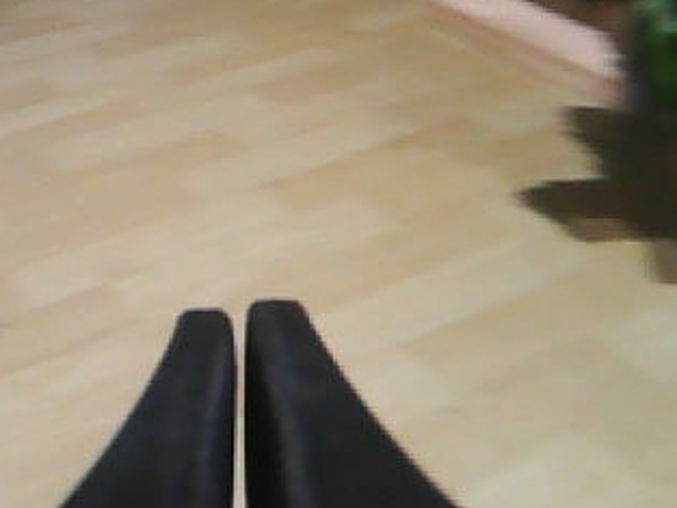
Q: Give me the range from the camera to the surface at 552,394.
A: 1.52 m
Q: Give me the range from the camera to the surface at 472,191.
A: 1.94 m
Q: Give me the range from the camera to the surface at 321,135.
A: 2.12 m
